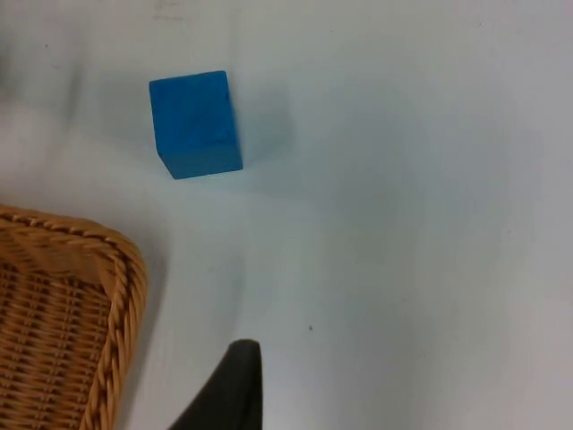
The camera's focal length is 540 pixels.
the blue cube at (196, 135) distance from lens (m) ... 0.339
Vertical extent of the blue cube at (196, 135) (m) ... 0.049
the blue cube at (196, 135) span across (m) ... 0.049
